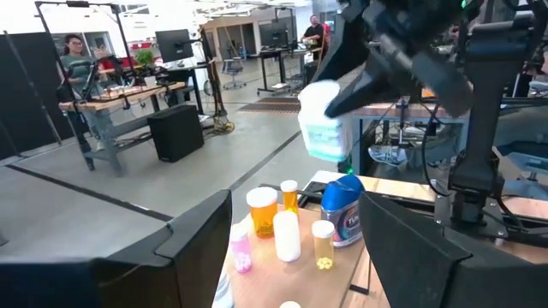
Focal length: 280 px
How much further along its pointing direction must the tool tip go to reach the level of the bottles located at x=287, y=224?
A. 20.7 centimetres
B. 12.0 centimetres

A

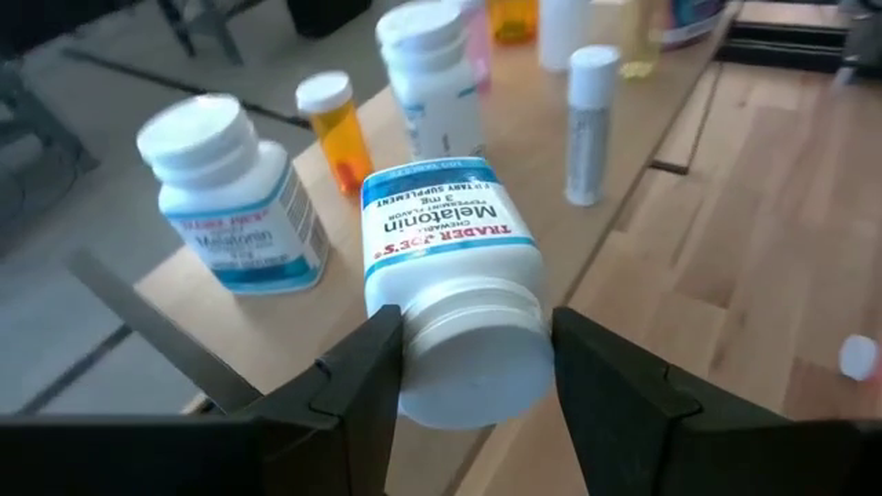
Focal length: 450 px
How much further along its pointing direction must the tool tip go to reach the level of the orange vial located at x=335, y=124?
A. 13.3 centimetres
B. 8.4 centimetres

A

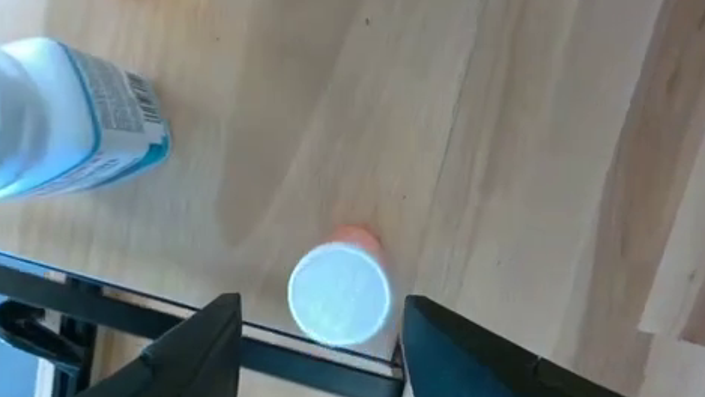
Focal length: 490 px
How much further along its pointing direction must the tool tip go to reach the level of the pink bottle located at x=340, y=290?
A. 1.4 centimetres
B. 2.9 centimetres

B

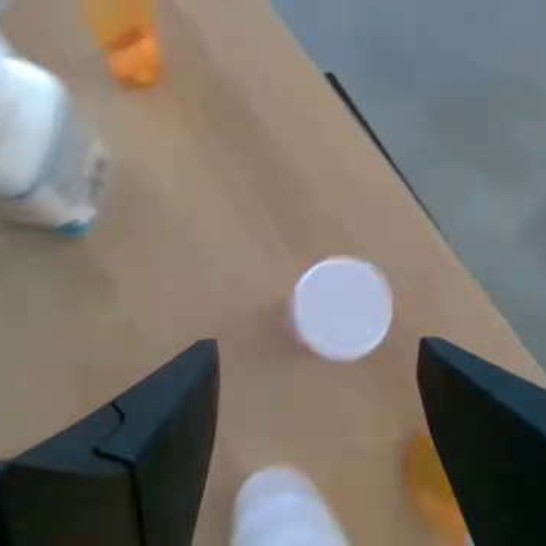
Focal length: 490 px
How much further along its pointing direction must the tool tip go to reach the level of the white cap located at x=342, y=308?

2.1 centimetres.

